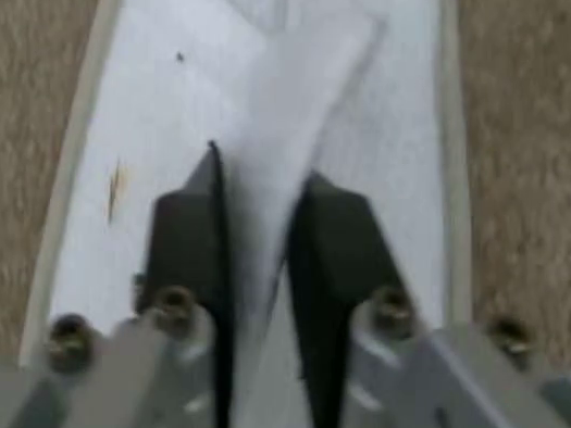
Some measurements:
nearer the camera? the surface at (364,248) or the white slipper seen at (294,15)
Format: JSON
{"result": "surface at (364,248)"}
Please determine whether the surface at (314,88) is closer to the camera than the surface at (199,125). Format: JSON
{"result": true}
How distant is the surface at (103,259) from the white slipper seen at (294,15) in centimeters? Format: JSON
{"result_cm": 7.8}
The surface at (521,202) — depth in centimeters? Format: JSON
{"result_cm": 15.4}
